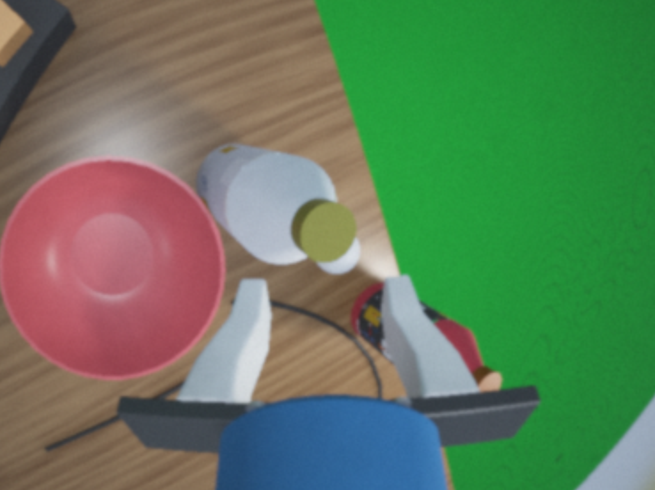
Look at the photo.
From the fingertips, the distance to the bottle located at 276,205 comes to 9.0 cm.
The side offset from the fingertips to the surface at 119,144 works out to 15.9 cm left.
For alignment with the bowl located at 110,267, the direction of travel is left.
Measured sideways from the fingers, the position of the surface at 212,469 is 12.5 cm left.
